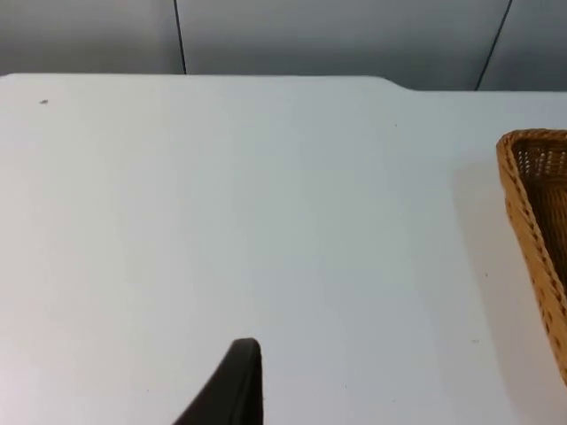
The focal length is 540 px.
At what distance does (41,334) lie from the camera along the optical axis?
1.534 feet

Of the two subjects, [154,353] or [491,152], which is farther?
[491,152]

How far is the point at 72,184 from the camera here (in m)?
0.577

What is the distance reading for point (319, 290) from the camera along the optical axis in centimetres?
50.2

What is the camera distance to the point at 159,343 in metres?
0.466

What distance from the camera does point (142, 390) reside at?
44.0 centimetres

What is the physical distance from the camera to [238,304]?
49.1 centimetres

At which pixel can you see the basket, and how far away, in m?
(536, 230), 0.476 m

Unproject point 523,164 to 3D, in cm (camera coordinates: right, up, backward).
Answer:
(24.5, 6.0, -56.8)

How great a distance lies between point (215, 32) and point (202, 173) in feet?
0.776

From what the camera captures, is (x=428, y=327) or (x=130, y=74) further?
(x=130, y=74)

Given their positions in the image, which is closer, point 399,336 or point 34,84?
point 399,336

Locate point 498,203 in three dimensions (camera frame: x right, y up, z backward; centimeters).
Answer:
(22.2, 2.0, -57.5)

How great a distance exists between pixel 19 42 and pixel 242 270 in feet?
1.563

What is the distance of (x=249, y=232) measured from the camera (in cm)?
54.2

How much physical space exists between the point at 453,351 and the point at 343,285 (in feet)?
0.362

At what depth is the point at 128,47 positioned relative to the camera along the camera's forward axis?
2.428 ft

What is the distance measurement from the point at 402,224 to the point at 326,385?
19.0 cm
